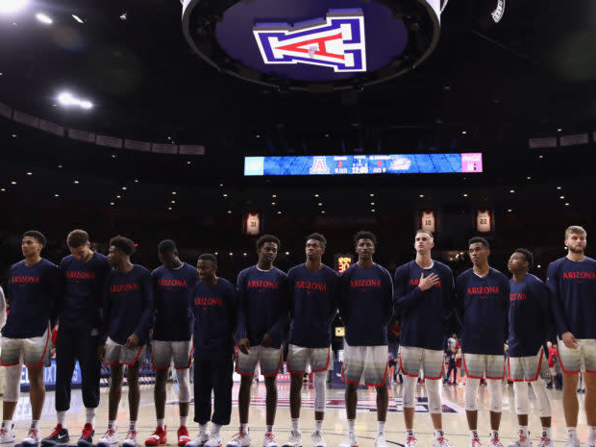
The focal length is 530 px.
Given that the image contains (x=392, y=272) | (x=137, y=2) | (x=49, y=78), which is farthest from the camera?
(x=392, y=272)

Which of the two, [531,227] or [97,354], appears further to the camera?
[531,227]

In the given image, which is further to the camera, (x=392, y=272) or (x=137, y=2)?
(x=392, y=272)

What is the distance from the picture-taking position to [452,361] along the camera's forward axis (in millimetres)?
15455

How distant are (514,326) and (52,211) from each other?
83.4 ft

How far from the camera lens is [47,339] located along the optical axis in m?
5.63

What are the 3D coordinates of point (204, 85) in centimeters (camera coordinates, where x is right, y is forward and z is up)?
(-301, 1711, 446)

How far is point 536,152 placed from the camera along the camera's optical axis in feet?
67.2

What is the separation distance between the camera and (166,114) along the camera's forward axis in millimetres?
19656

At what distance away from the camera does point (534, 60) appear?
1459 centimetres

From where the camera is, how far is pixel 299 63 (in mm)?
9503

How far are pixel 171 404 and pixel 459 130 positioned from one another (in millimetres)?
15337

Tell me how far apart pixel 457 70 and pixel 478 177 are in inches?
336

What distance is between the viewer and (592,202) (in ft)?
82.7

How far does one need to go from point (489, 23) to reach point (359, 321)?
9104mm

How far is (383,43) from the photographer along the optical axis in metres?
8.89

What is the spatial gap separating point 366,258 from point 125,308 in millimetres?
2563

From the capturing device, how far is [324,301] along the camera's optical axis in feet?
17.6

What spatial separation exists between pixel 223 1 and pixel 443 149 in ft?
49.6

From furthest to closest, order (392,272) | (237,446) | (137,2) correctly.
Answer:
(392,272)
(137,2)
(237,446)

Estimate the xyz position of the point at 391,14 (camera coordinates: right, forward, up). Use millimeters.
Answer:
(1435, 8030, 3190)

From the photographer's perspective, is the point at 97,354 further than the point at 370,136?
No

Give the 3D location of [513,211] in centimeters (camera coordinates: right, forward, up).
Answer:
(1131, 2733, 66)
